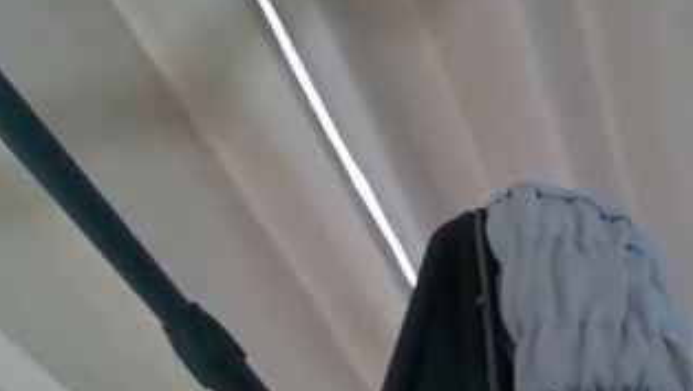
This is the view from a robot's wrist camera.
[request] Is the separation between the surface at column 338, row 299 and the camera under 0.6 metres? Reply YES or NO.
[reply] NO.
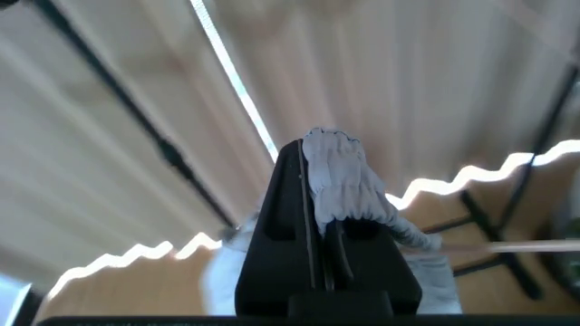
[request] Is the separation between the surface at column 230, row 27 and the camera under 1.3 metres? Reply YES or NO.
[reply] YES.
